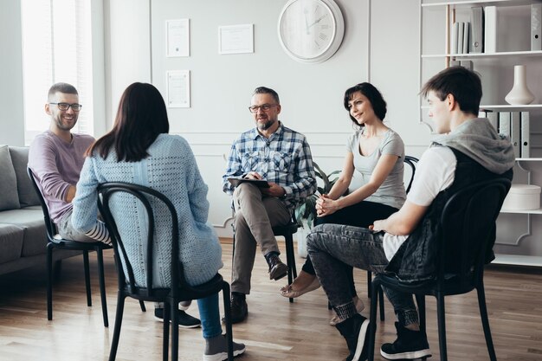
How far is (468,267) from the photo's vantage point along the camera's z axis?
2326 millimetres

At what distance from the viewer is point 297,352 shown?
9.31 ft

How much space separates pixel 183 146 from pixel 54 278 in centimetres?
231

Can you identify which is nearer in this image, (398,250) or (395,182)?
(398,250)

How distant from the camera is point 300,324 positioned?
326 cm

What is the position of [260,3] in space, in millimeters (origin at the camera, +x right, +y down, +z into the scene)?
(-89, -1461, 5465)

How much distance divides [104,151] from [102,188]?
144 millimetres

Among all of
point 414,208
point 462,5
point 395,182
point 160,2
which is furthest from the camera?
point 160,2

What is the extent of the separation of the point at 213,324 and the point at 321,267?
49 cm

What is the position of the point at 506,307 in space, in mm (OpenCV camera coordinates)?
(1272, 686, 3562)

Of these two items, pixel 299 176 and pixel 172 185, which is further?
pixel 299 176

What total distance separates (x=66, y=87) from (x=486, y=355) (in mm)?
2483

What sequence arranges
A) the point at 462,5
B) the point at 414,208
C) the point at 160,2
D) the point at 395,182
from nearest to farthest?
the point at 414,208
the point at 395,182
the point at 462,5
the point at 160,2

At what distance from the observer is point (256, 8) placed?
18.0 ft

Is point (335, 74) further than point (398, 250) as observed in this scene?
Yes

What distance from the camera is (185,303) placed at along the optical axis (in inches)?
131

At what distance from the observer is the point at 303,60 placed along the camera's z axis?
5.35 m

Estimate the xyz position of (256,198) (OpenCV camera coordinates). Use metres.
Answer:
(-0.07, 0.09, 3.41)

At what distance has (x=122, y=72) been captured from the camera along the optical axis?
19.6ft

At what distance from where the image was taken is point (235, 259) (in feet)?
10.9

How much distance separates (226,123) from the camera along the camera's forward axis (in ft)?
18.6

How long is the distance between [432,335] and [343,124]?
2514mm

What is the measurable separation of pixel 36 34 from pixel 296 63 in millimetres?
2092
